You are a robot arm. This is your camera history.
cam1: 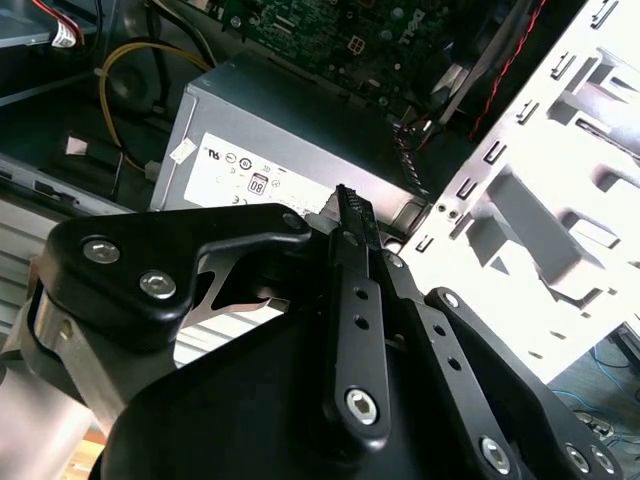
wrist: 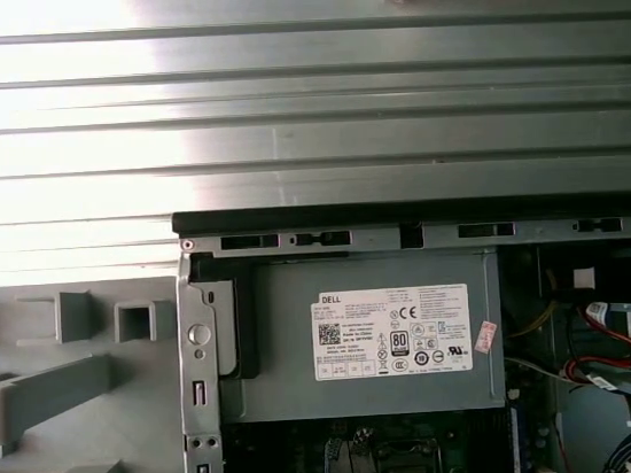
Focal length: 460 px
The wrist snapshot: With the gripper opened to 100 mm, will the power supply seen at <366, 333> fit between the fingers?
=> Yep
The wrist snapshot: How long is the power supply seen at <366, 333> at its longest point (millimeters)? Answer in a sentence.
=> From one end to the other, the power supply seen at <366, 333> is roughly 116 mm.
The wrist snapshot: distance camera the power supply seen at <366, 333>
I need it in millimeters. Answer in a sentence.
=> The camera sees the power supply seen at <366, 333> at a depth of 222 mm.
